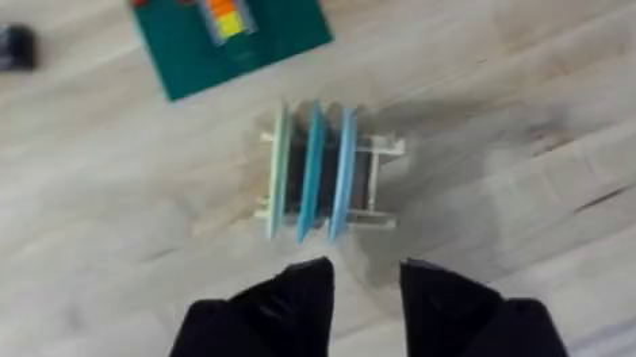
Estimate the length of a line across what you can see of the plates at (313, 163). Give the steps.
Physical span ≈ 9.5 cm
Edges: (305, 236), (320, 106)
Span in the image = √((320 - 305)² + (236 - 106)²) = 131 px
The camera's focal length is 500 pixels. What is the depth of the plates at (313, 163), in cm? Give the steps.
Depth = focal length · physical span / span in the image = 500 · 9.5 / 131 = 36.3 cm
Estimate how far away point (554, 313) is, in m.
0.452
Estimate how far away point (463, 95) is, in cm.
44.2
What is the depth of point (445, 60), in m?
0.441
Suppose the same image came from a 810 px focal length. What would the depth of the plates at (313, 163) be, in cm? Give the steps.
Depth = focal length · physical span / span in the image = 810 · 9.5 / 131 = 58.7 cm
